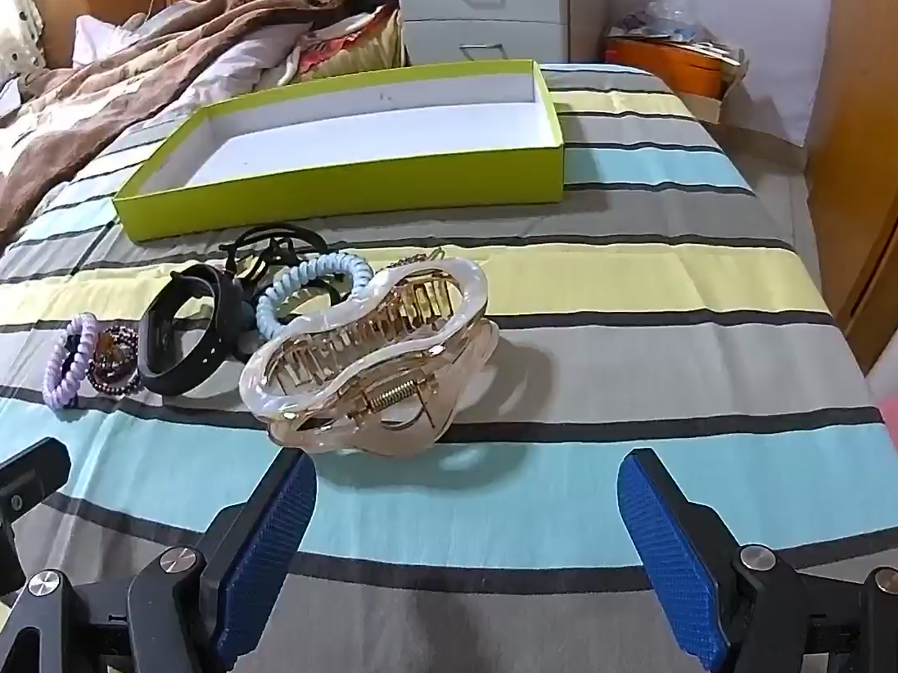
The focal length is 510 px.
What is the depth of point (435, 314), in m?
0.183
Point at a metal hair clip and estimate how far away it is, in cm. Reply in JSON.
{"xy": [373, 374], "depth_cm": 14.5}
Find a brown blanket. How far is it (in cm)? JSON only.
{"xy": [241, 9], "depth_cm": 90.9}
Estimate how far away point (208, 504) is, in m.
0.155
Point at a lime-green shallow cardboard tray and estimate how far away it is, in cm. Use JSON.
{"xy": [446, 134], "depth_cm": 32.5}
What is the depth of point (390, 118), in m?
0.355
